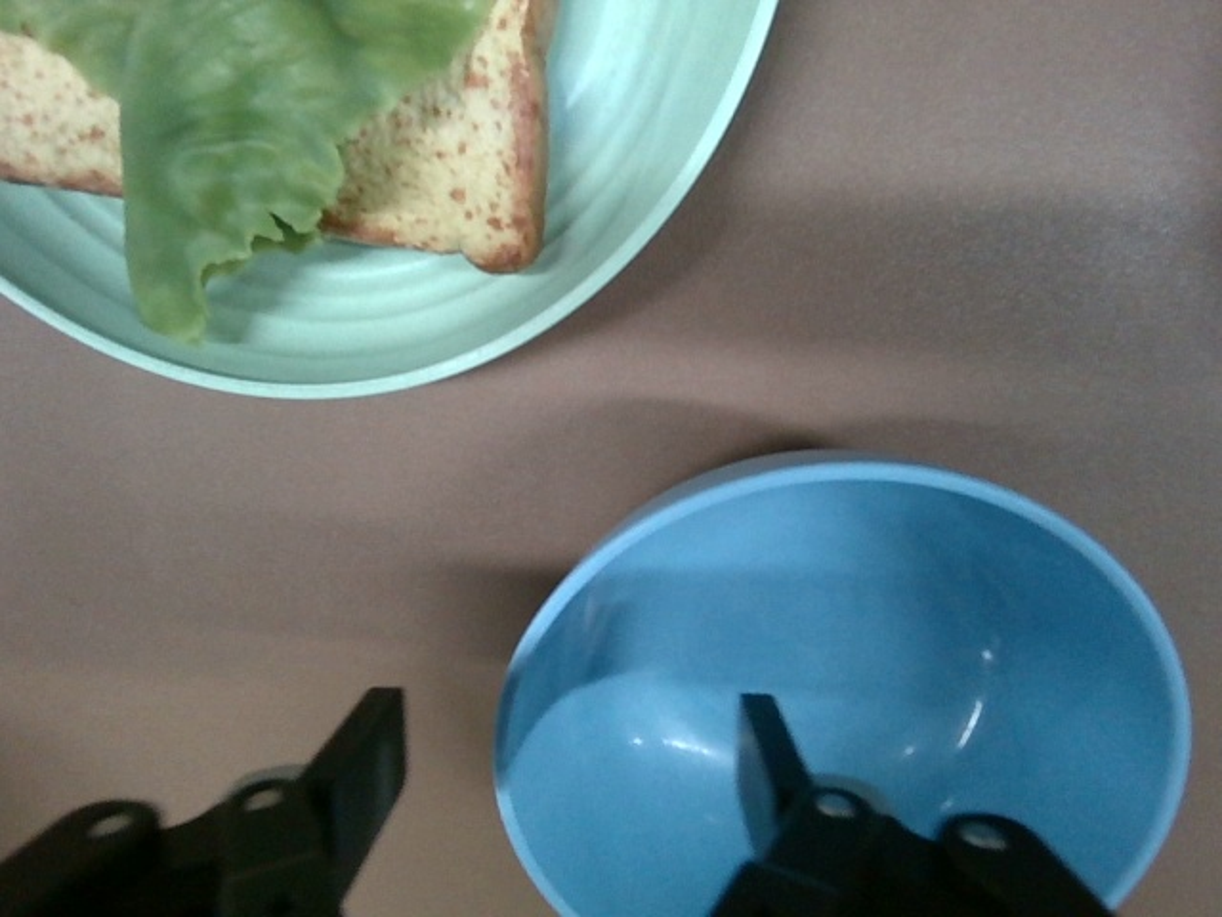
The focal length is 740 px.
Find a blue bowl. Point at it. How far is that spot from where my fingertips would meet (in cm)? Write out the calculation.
Where the fingertips would meet: at (570, 746), depth: about 16.4 cm
Blue bowl: at (898, 612), depth: about 18.8 cm
Forward = object depth - fingertip depth = 18.8 - 16.4 = 2.4 cm
Right of the fingertips: about 8.2 cm
Down from the fingertips: about -2.5 cm
Total distance = sqrt(forward^2 + right^2 + down^2) = sqrt(2.4^2 + 8.2^2 + (-2.5)^2) = 8.9 cm
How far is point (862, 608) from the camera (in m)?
0.189
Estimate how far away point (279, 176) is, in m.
0.131
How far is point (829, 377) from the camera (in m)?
0.177
